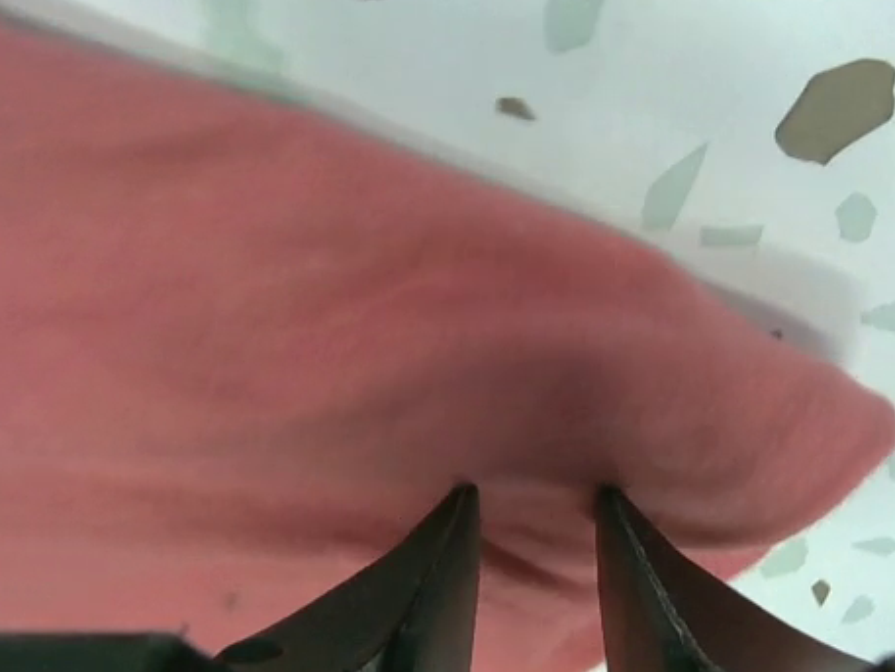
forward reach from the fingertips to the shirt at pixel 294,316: 6 millimetres
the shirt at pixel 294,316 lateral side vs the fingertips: Left
